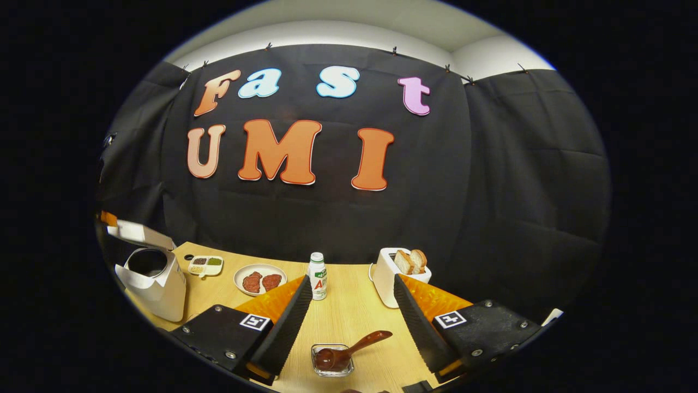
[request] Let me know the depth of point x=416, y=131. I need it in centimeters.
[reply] 73.8 cm from the camera.
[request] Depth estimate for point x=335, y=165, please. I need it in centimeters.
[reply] Maybe 71.5 cm.
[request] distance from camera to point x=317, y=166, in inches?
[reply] Maybe 27.7 in.
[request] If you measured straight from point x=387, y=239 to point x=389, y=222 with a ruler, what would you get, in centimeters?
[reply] I get 10.6 cm.
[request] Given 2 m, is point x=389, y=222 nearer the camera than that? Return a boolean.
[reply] True
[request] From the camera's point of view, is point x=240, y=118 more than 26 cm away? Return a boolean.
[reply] True
